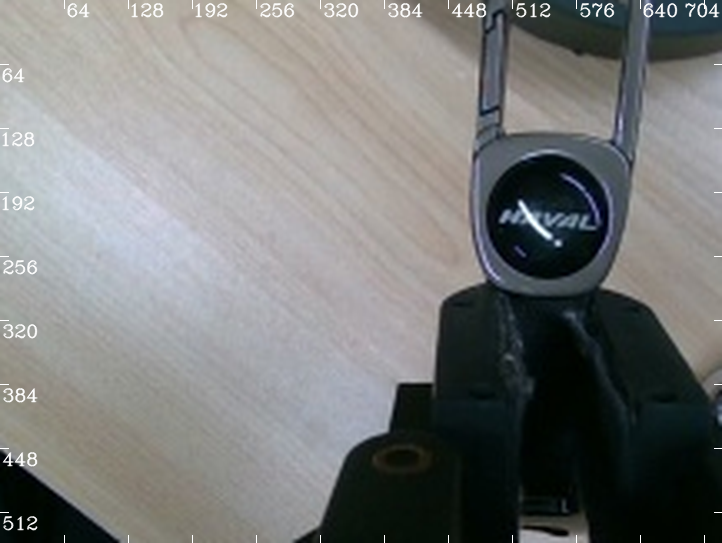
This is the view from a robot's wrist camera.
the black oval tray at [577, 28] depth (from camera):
18.5 cm.
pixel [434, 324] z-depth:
21.3 cm.
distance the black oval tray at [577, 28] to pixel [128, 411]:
17.1 cm.
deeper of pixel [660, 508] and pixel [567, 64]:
Pixel [567, 64].
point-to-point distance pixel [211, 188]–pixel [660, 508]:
17.5 cm.
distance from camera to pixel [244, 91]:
22.0 cm.
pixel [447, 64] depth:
20.9 cm.
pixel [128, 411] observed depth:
23.1 cm.
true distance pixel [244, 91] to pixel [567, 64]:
9.3 cm.
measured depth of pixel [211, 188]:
22.4 cm.
